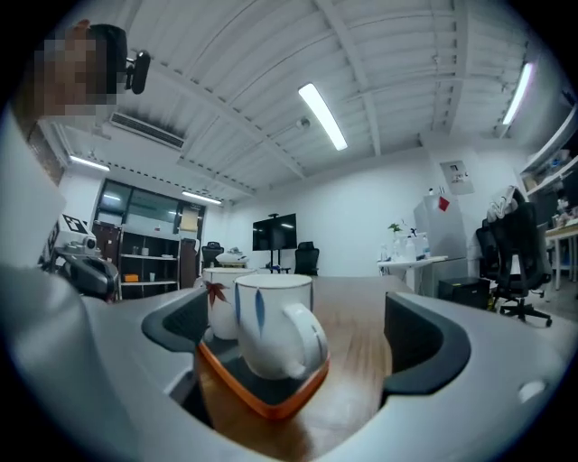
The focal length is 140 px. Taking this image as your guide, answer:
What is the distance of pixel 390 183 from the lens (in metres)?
2.08

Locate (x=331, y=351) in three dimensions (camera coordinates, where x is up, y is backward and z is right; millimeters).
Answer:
(-171, -144, 56)

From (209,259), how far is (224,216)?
7.022ft

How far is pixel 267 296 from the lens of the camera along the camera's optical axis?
10.1 cm

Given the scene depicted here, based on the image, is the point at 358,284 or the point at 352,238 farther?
the point at 352,238

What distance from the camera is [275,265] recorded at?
10.222 ft

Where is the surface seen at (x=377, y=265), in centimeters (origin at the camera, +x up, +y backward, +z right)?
(-64.1, -201.3, 143.0)

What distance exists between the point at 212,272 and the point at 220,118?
8.679 ft

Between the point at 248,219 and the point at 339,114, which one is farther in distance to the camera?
the point at 248,219

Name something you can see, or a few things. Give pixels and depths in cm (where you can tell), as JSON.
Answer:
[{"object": "tray", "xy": [270, 405]}, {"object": "blue-leaf cup", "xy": [268, 324], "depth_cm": 9.6}]

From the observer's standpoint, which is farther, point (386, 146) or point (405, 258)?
point (386, 146)

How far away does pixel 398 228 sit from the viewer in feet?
4.67

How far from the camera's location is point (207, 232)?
4.10m

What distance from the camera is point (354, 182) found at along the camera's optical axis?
250.9 cm

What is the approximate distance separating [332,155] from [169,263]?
11.567ft

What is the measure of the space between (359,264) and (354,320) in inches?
89.36

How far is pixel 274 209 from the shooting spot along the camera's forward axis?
3.58m

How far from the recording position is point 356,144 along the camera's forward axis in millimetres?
2316
